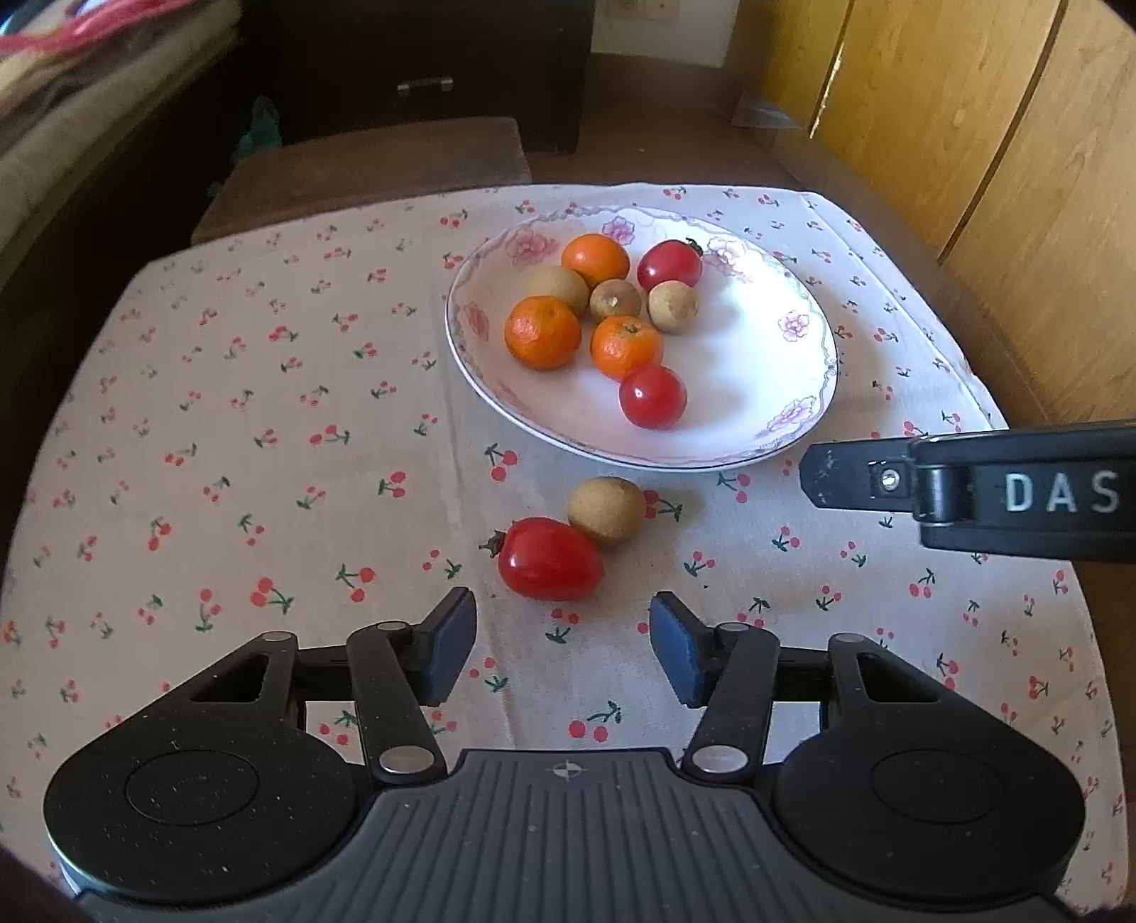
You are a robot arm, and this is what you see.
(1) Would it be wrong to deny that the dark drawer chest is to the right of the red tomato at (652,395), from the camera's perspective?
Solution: No
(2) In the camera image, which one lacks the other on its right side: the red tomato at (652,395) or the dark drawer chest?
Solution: The red tomato
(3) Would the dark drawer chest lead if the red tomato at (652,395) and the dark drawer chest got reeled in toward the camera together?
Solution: No
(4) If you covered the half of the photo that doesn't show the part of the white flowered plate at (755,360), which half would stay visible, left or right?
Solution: Right
